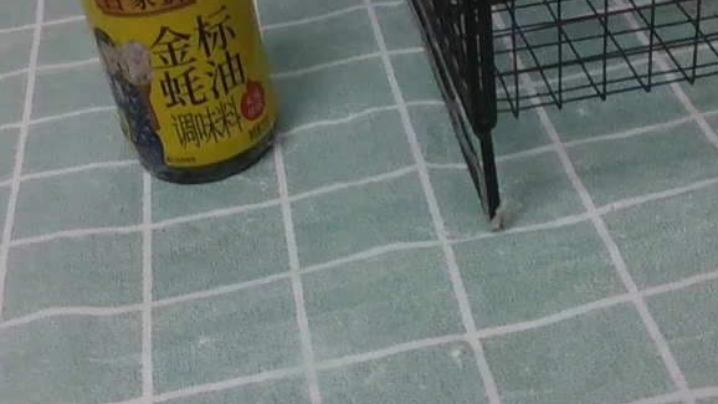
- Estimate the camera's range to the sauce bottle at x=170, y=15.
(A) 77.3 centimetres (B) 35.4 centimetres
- B
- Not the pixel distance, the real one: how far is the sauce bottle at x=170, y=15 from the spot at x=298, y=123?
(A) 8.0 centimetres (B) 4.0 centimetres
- A
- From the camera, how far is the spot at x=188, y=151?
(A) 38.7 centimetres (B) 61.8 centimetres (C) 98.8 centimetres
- A
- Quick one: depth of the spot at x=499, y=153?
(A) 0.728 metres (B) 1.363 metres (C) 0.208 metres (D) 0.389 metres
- D
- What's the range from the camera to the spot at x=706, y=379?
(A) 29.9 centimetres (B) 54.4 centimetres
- A
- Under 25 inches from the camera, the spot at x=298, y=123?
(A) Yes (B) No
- A
